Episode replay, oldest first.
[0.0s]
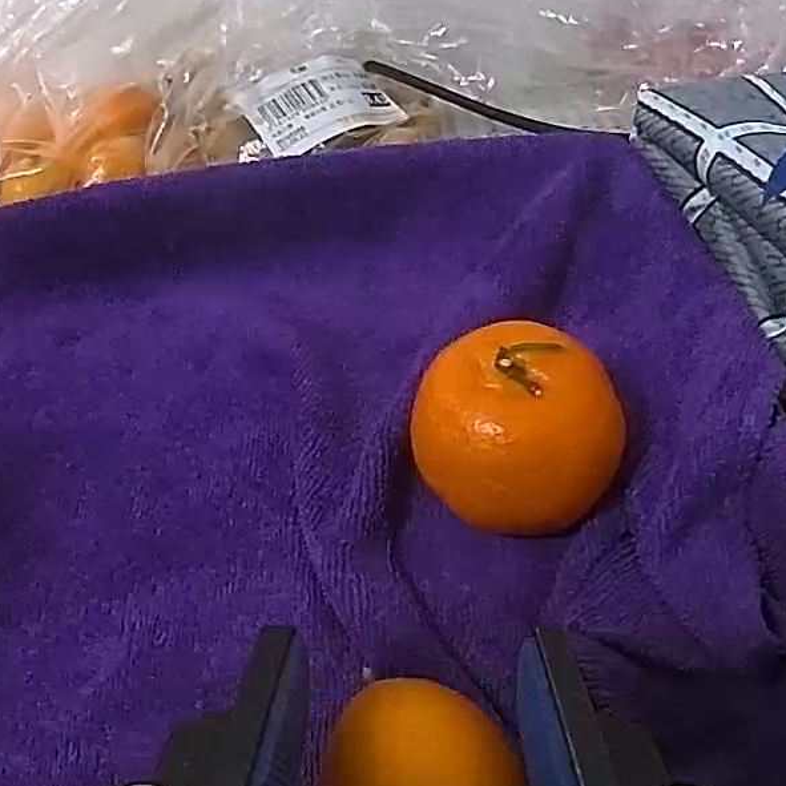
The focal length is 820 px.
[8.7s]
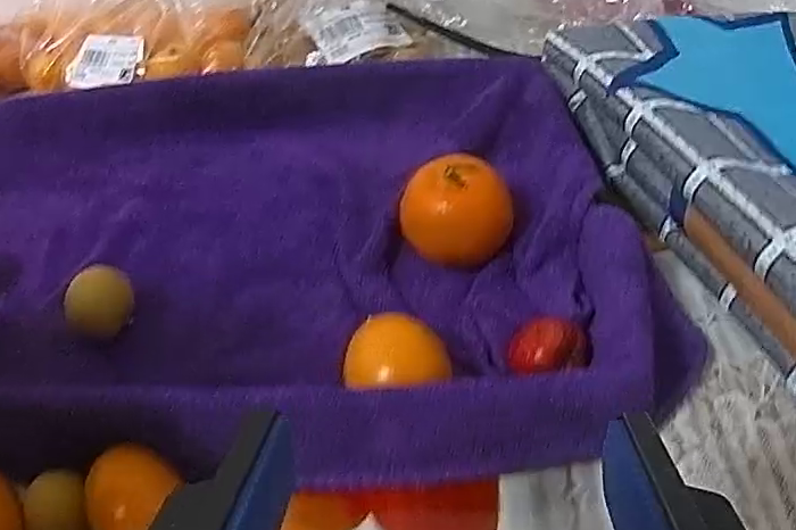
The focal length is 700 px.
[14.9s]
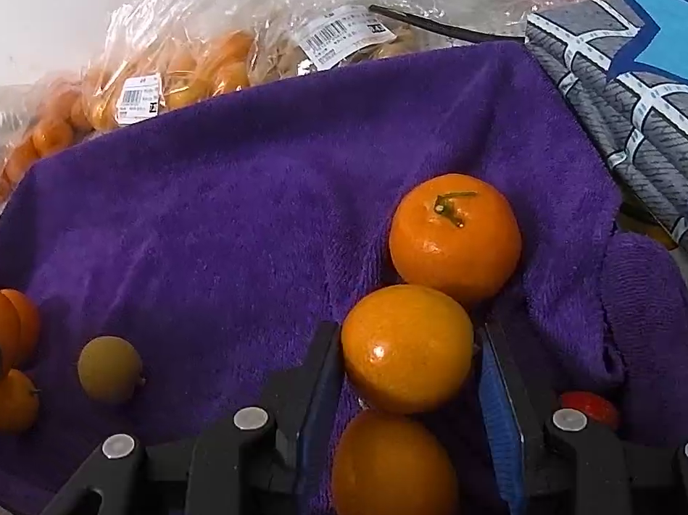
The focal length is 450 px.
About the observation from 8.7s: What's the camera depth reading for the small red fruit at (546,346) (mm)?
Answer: I'd say 214 mm.
